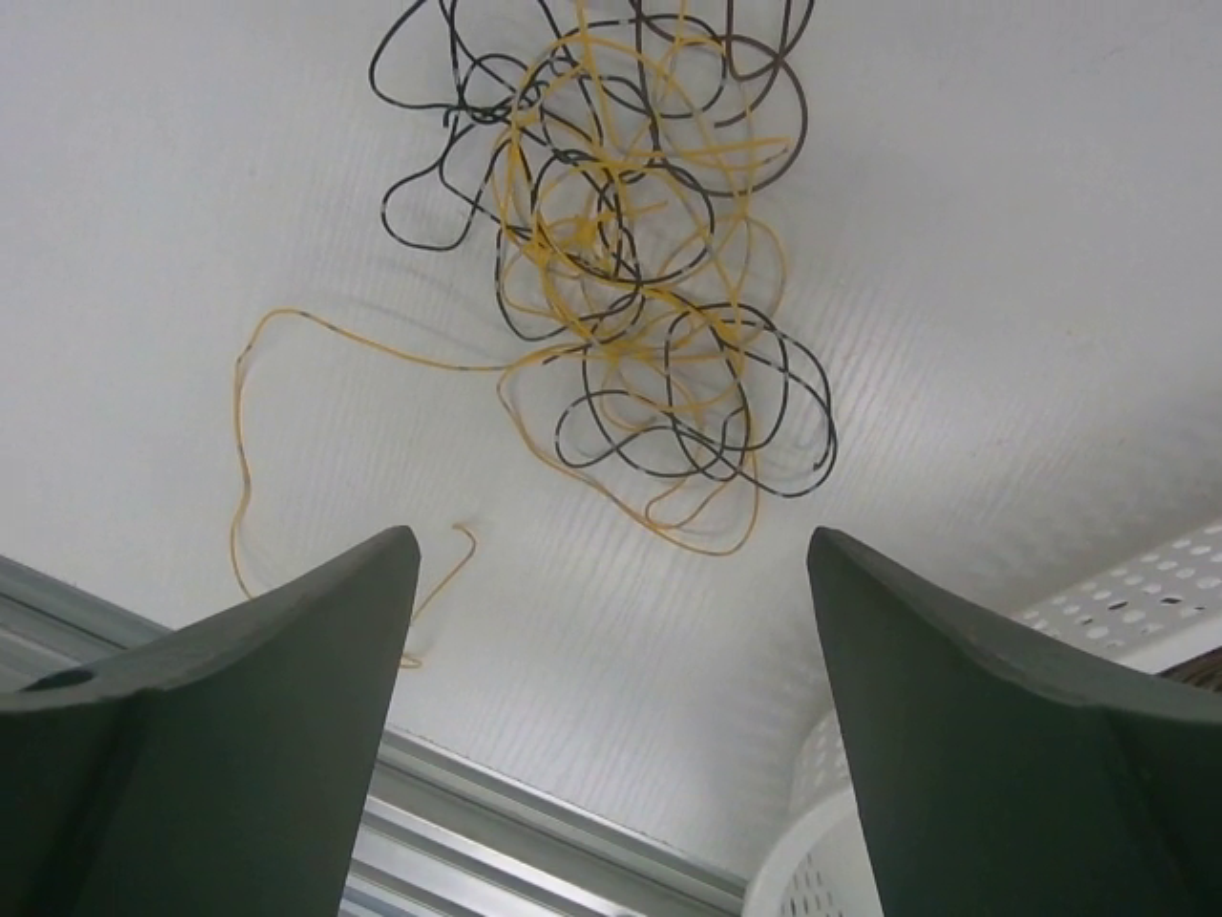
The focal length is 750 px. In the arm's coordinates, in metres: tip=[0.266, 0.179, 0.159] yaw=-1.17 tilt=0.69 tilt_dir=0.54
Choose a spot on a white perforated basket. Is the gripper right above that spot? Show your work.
White perforated basket: pixel (1148, 616)
Where the gripper would land: (659, 426)
Error right in the picture ~ 0.155 m
Error up in the picture ~ -0.047 m
Picture right, in the arm's axes = (cos(yaw), sin(yaw)) = (cos(-1.17), sin(-1.17)) = (0.390, -0.921)
Picture up, in the arm's axes = (-sin(yaw), cos(yaw)) = (0.921, 0.390)
Move = error right * picture right + error up * picture up = 0.155 * (0.390, -0.921) + (-0.047) * (0.921, 0.390) = (0.017, -0.161) m
New position = tip + move = (0.266, 0.179) + (0.017, -0.161) = (0.283, 0.018) m
Distance to move = sqrt(0.017**2 + (-0.161)**2) = 0.162 m
Lined up (within 0.02 m)? 0.162 >= 0.02, so no
